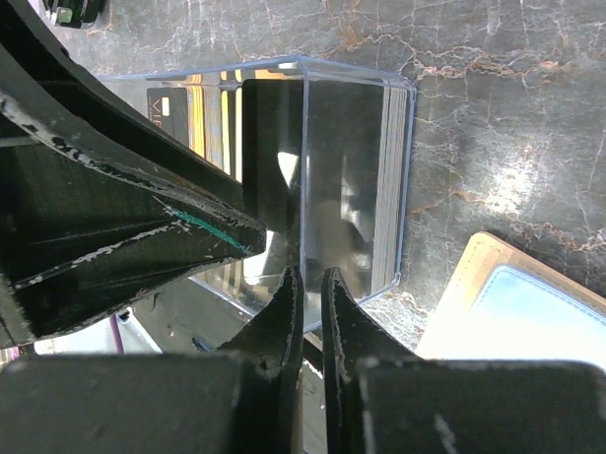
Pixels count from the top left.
**Question:** What's the range from the camera to the spot at pixel <584, 150> in millimetres? Just the number.
**Answer:** 129

**Question:** Answer this for the image: the spot at pixel <168, 292> closer to the camera than the spot at pixel <489, 243>?
**Answer:** nope

**Question:** Tell which is farther away: the spot at pixel <346, 31> or the spot at pixel <441, 38>.
**Answer:** spot at pixel <346, 31>

**Question:** What distance is there between the spot at pixel <584, 150> and the spot at pixel <168, 292> in millimetres? Just the number.
**Answer:** 314

**Question:** What's the length of the vector from the spot at pixel <190, 283> to the spot at pixel <441, 38> in millimetres? Just the number.
**Answer:** 251

**Question:** When you look at this photo, can you tell me which of the two, the spot at pixel <88, 182> or the spot at pixel <190, 283>, is positioned farther away from the camera that took it?
**Answer:** spot at pixel <190, 283>

**Question:** Please estimate how far the spot at pixel <88, 182> lies from the spot at pixel <346, 31>. [millimetres] Just the number.
**Answer:** 128

